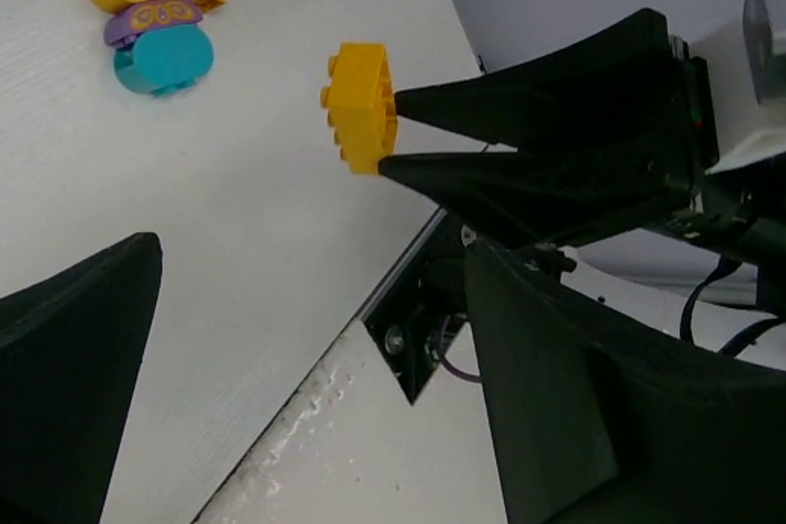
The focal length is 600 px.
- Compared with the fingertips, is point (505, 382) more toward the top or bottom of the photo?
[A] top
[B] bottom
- B
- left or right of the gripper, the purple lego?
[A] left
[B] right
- A
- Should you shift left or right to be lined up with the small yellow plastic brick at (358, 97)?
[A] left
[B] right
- B
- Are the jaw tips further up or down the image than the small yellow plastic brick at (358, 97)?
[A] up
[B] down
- B
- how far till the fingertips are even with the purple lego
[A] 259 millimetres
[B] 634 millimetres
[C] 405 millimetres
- A
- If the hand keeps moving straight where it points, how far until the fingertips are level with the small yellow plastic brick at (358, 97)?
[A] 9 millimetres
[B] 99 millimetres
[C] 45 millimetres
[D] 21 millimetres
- B
